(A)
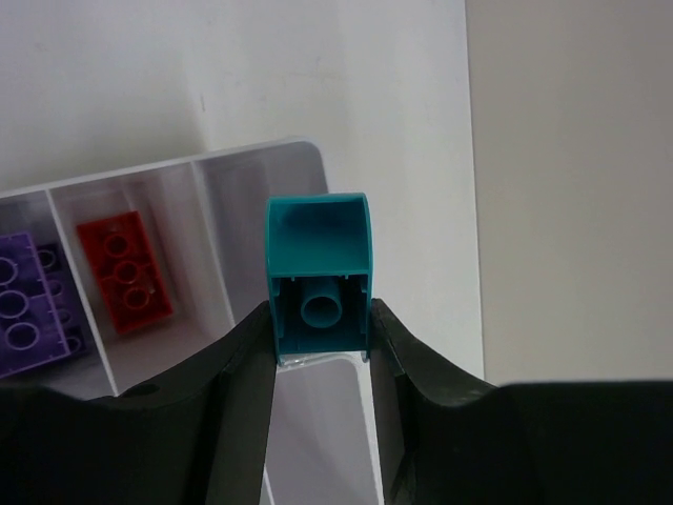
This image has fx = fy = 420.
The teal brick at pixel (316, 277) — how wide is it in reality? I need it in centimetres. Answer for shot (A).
3.1
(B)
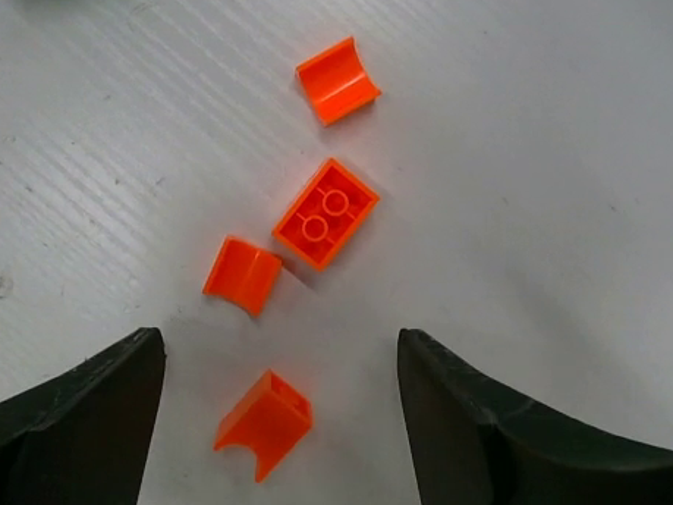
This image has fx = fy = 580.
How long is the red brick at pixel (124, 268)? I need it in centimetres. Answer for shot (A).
6.4
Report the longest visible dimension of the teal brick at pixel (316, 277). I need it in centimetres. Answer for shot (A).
5.3
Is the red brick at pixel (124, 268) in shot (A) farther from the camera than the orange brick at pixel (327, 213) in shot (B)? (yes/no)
Yes
